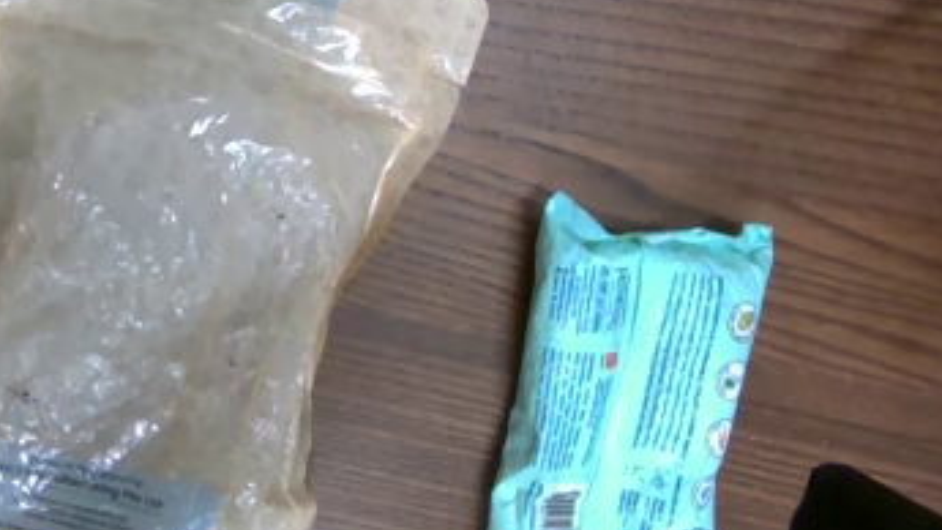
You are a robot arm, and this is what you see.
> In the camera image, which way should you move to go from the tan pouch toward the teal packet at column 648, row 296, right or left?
right
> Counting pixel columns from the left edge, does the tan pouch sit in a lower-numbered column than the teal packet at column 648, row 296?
yes
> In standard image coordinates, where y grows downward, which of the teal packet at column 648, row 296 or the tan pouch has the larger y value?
the teal packet
